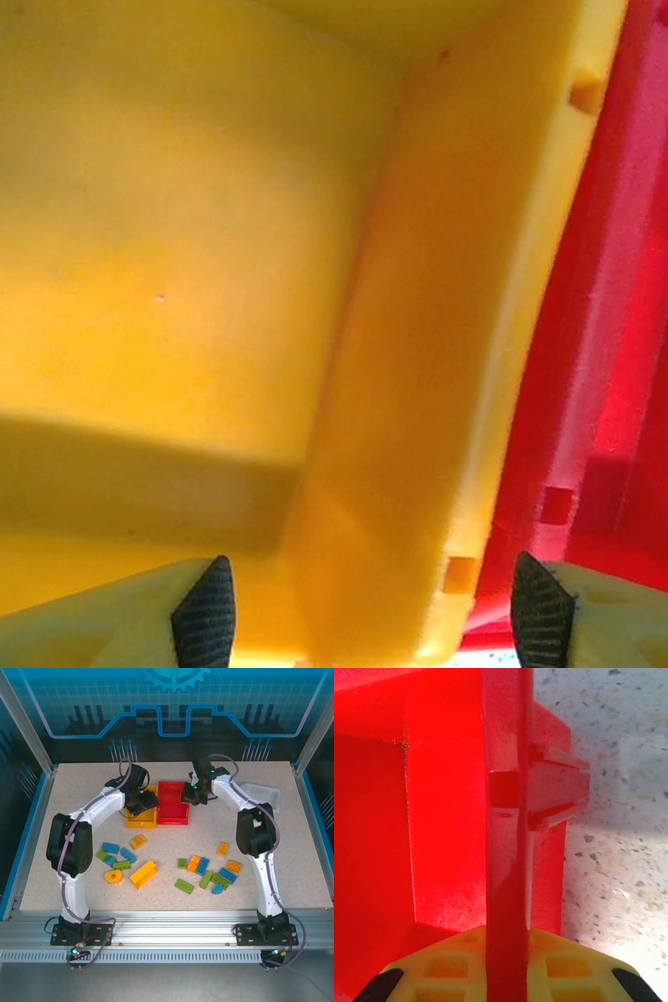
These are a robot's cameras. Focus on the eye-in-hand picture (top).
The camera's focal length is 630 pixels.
Suppose you drive the end effector forward by 2 in. Would you still come up short of the yellow bin located at (141, 266)? Write 1 for yes and 0 for no. 1
From the gripper's perspective, how far above or below its aim is the yellow bin located at (141, 266), in inches? 0.9 in up
Which way is the yellow bin located at (141, 266) from the fingertips, left or right, and how far, in inches? 2.3 in to the left
